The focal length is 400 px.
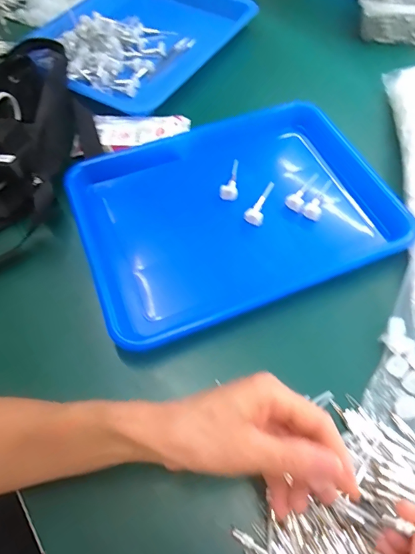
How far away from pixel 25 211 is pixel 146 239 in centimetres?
13.7

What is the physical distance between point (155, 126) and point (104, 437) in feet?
1.29

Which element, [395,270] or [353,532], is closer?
[353,532]

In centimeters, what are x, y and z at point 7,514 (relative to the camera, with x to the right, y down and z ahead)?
(-21.9, 26.1, 45.2)

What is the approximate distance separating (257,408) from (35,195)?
1.078 feet

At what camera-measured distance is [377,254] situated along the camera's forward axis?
0.40 metres

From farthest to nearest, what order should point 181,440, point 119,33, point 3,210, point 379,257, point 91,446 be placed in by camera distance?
point 119,33 > point 3,210 > point 379,257 > point 91,446 > point 181,440

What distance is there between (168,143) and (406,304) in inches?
12.79

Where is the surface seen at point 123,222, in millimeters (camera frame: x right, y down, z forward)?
(-98, -63, 462)

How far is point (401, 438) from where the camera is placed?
12.86 inches

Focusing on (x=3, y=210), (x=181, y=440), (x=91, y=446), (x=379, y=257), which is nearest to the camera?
(x=181, y=440)

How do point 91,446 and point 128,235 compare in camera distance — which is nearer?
point 91,446

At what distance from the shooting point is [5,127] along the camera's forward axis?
0.46m

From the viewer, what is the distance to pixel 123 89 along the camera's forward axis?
1.853 feet

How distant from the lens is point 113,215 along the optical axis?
467mm

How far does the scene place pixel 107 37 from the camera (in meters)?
0.61

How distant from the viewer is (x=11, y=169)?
446 mm

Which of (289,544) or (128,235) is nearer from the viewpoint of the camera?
(289,544)

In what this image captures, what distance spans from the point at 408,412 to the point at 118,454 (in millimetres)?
238

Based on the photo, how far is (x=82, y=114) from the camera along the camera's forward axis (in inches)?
20.86

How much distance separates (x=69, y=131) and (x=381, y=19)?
50.9 cm

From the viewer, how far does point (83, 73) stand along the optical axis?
576mm

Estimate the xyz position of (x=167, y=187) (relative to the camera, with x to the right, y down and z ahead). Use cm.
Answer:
(-4.9, -11.0, 48.4)
